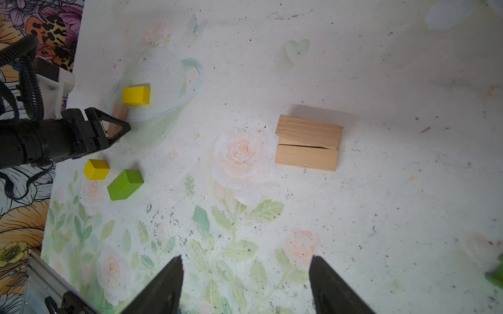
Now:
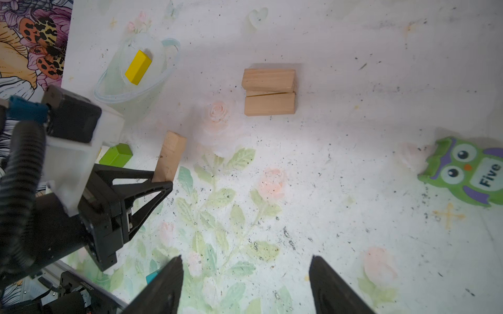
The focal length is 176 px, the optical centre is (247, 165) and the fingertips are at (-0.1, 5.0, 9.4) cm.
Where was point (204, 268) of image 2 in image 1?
out of view
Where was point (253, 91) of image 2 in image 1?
[287, 140]
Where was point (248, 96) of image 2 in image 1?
[281, 144]
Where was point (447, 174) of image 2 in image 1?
out of view
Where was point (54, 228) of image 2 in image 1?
out of view
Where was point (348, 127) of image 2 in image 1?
[399, 199]
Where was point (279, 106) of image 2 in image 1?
[317, 162]
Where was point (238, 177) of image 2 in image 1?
[262, 231]
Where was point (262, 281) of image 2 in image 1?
out of view
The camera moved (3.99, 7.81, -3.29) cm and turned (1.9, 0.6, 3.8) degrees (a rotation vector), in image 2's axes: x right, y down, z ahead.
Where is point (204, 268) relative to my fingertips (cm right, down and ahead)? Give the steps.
In image 1: out of view, so can't triangulate
Depth ≈ 29.9 cm
Right of the camera ≈ -7.2 cm
Down from the camera ≈ 16.4 cm
From the fingertips = (right, down, depth) − fingertips = (-7.2, 16.4, 29.9) − (-0.1, 5.0, 9.4) = (-7.1, 11.4, 20.5) cm
Between the fingers? no
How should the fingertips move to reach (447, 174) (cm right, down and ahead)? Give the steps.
In image 1: out of view, so can't triangulate
Depth ≈ 18.1 cm
Right of the camera ≈ 20.7 cm
Down from the camera ≈ 0.8 cm
From the fingertips = (right, down, depth) − fingertips = (20.7, 0.8, 18.1) − (-0.1, 5.0, 9.4) = (20.8, -4.2, 8.7) cm
Between the fingers? no
